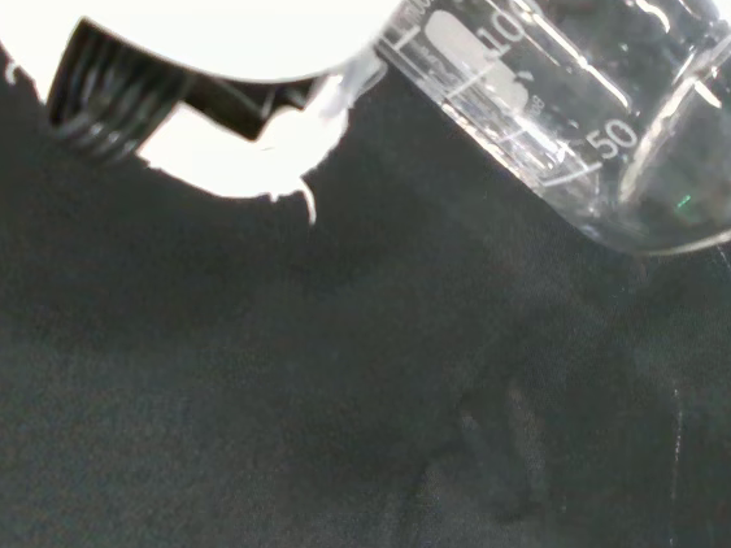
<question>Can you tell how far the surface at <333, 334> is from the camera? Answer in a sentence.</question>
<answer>Judging by eye, the surface at <333, 334> is 0.252 m from the camera.</answer>
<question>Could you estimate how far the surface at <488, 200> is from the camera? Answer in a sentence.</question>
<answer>The distance from the camera to the surface at <488, 200> comes out to 0.262 m.</answer>
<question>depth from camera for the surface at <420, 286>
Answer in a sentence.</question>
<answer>The surface at <420, 286> appears at a camera distance of 0.257 m.</answer>
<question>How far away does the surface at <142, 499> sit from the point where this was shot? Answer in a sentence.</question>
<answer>The photo places the surface at <142, 499> at a depth of 0.240 m.</answer>
